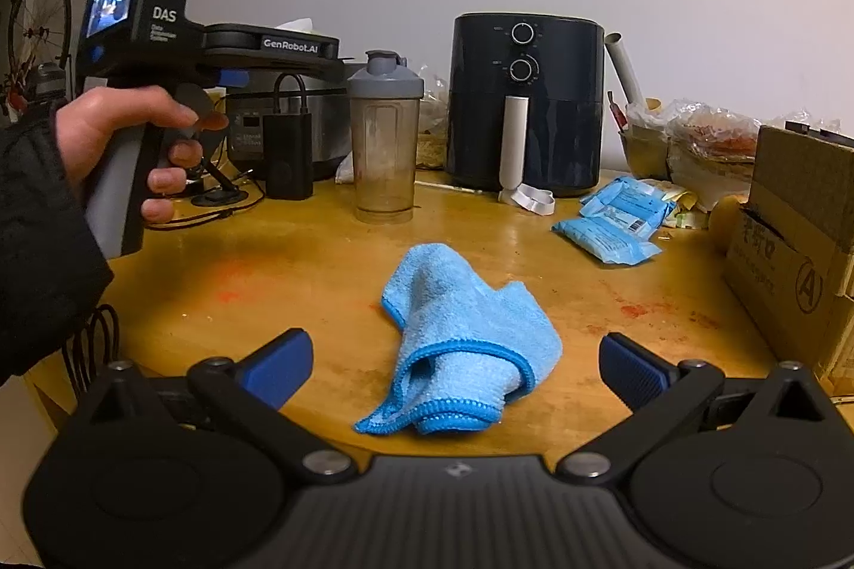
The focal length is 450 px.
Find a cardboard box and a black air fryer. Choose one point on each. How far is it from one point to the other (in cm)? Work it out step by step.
Cardboard box: pixel (832, 267), depth ≈ 20.9 cm
Black air fryer: pixel (549, 59), depth ≈ 63.8 cm
Difference across the image ≈ 30.0 cm
Depth difference = 63.8 − 20.9 = 42.9 cm
Distance = √(difference across the image² + depth difference²) = √(30.0² + 42.9²) = 52.3 cm
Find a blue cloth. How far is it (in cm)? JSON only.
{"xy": [476, 347], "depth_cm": 20.8}
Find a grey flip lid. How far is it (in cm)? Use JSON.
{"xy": [387, 78], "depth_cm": 48.5}
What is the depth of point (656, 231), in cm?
55.9
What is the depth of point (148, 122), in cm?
21.1
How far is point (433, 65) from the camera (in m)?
1.118
